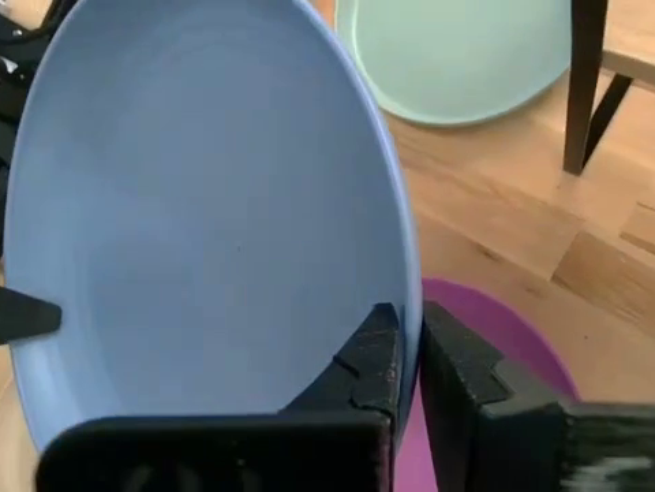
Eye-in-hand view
Camera distance of pixel (100,364)? Give it in inches.
8 inches

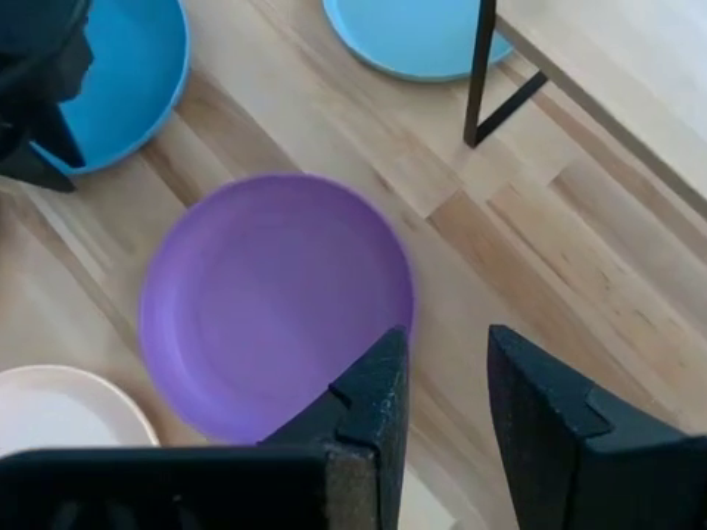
Camera distance of pixel (196,186)? Give it in inches.
16 inches

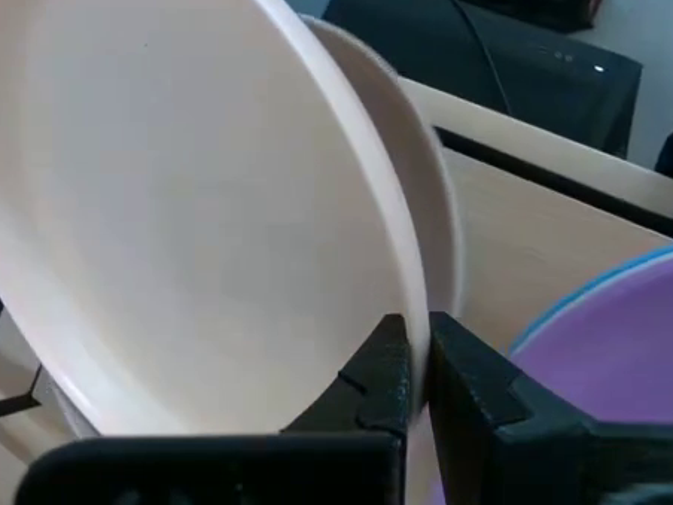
Camera distance of pixel (57,312)? Give it in inches.
7 inches

